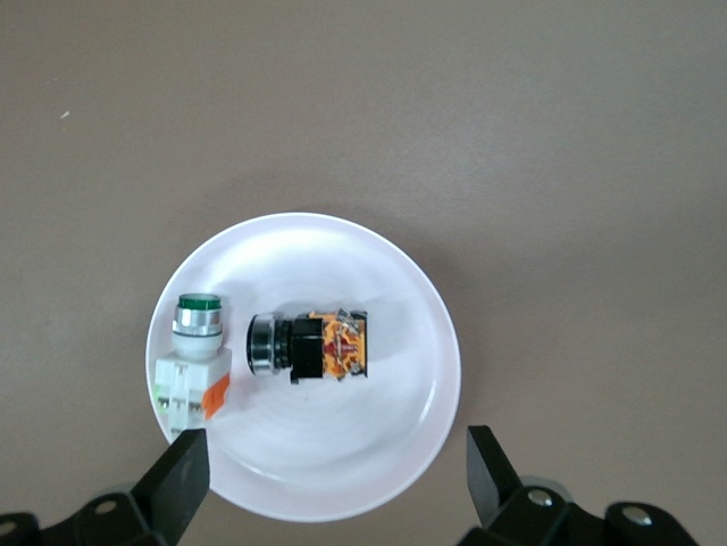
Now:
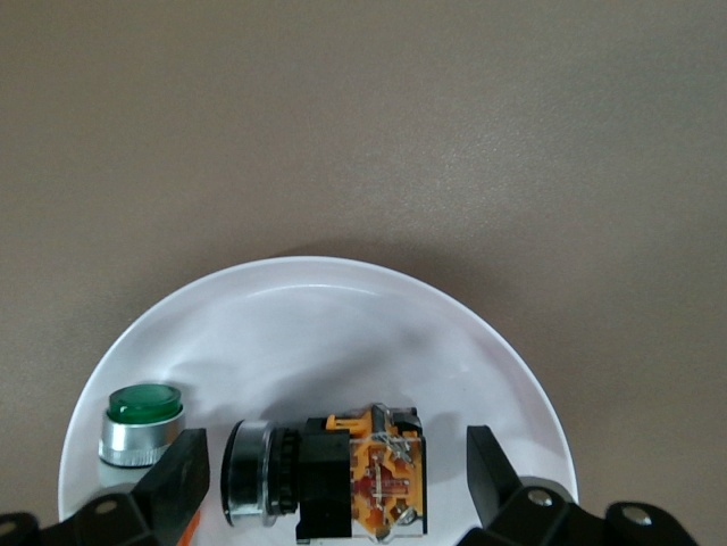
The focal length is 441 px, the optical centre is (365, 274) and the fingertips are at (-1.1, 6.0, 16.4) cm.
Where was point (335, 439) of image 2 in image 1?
[313, 326]
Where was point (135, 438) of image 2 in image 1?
[195, 319]
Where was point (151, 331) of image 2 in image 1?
[202, 259]
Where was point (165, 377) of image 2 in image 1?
[210, 289]
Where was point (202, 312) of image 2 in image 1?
[233, 249]
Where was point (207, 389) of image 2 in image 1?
[236, 298]
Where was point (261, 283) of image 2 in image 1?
[271, 230]
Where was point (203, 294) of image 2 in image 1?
[234, 236]
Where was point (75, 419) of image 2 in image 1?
[156, 312]
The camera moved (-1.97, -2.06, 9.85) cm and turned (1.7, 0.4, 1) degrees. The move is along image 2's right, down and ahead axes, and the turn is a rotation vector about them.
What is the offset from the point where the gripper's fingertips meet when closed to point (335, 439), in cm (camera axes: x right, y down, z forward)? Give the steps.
Same point in image 1: (313, 326)
Lens distortion: small
With the camera's turn undone = (313, 326) rotated by (-1.7, -0.4, -1) degrees = (311, 340)
Disparity in y = 340 - 439 = -99 px
Pixels from centre = 340 - 274 = 66 px
Depth = (focal length · move down - pixels from centre · move ahead) / disparity = (441 · (-2.06) - 66 · 9.85) / (-99) = (-908.46 - 650.1) / (-99) = -1558.56 / (-99) = 15.7 cm
Right of the camera = (x - centre x) · depth / focal length = (335 - 365) · 15.7 / 441 = -1.1 cm
Down from the camera = (y - centre y) · depth / focal length = (439 - 274) · 15.7 / 441 = 5.9 cm
Offset = (right, down, depth) - fingertips = (-1.1, 5.9, 15.7) - (-1.1, 6.0, 16.4) = (0.0, -0.1, -0.7) cm
Between the fingers? yes
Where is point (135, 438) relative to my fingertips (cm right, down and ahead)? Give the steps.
Same point in image 1: (195, 319)
Lens distortion: small
With the camera's turn undone = (195, 319) rotated by (-1.7, -0.4, -1) degrees = (192, 335)
Disparity in y = 335 - 438 = -103 px
Pixels from centre = 335 - 274 = 61 px
Depth = (focal length · move down - pixels from centre · move ahead) / disparity = (441 · (-2.06) - 61 · 9.85) / (-103) = (-908.46 - 600.85) / (-103) = -1509.31 / (-103) = 14.7 cm
Right of the camera = (x - centre x) · depth / focal length = (135 - 365) · 14.7 / 441 = -7.7 cm
Down from the camera = (y - centre y) · depth / focal length = (438 - 274) · 14.7 / 441 = 5.5 cm
Offset = (right, down, depth) - fingertips = (-7.7, 5.5, 14.7) - (-1.1, 6.0, 16.4) = (-6.6, -0.5, -1.7) cm
Between the fingers? no
